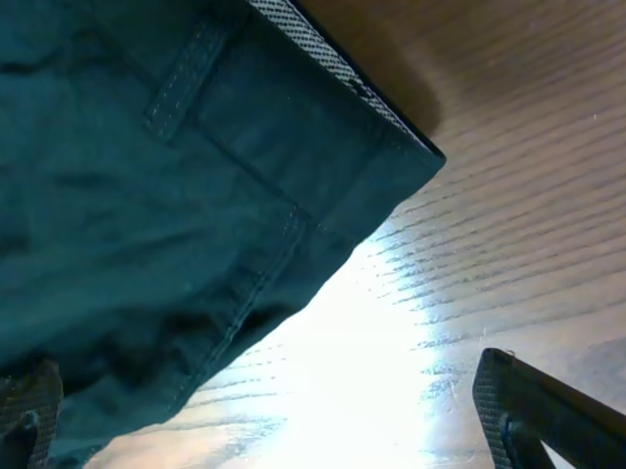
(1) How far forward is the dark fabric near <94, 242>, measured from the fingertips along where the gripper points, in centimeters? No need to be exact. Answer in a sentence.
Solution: Measured along the approach axis, the fingertips are short of the dark fabric near <94, 242> by 8 cm.
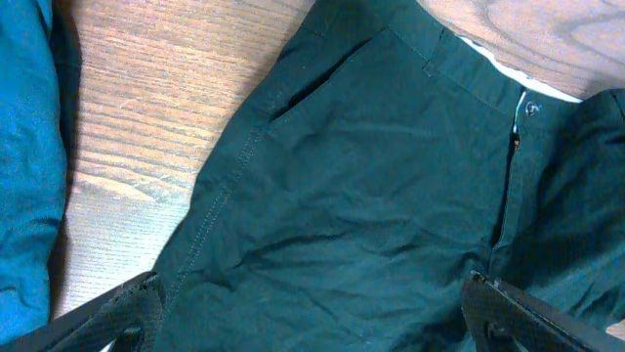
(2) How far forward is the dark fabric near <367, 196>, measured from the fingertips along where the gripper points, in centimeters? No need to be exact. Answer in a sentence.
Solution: Measured along the approach axis, the fingertips are short of the dark fabric near <367, 196> by 21 cm.
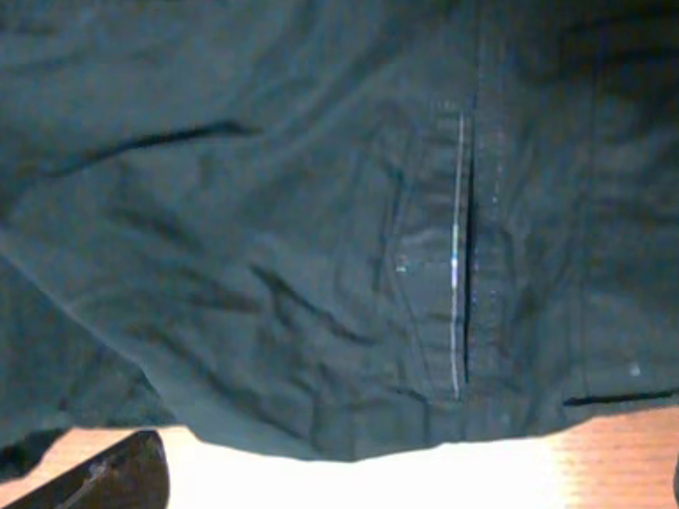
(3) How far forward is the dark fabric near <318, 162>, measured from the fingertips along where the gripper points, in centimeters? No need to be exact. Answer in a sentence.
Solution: Measured along the approach axis, the fingertips are short of the dark fabric near <318, 162> by 17 cm.
